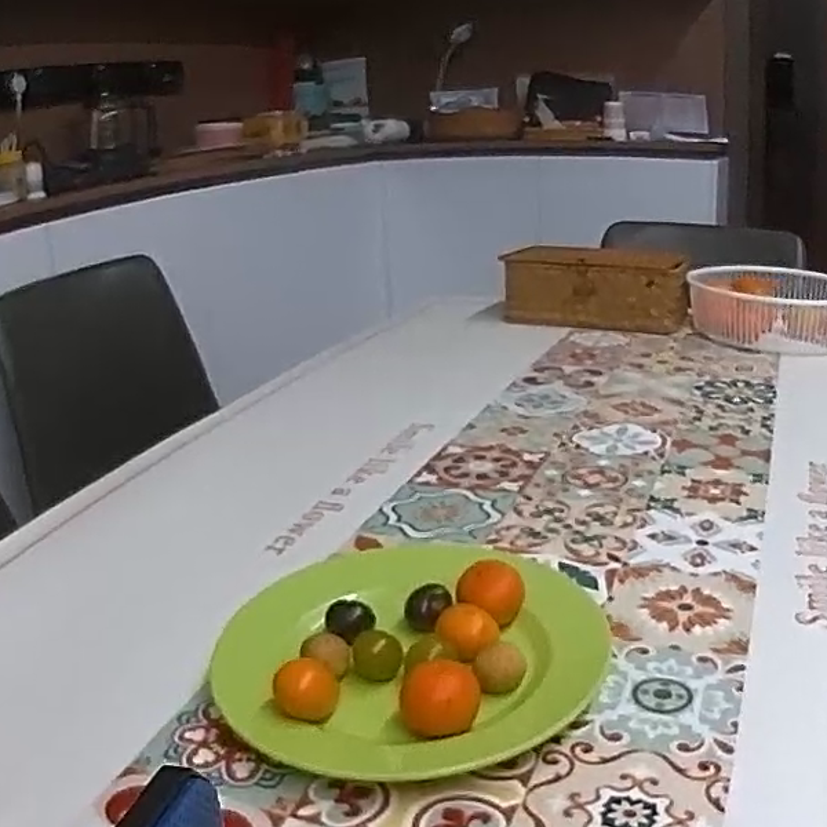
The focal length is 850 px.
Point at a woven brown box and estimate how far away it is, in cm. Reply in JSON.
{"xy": [556, 287], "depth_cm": 116.7}
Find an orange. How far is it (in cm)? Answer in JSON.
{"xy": [440, 698], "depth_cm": 39.5}
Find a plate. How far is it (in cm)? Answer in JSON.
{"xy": [563, 636], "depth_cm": 47.0}
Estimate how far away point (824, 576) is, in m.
0.55
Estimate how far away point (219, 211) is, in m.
1.51
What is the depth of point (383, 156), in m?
2.06
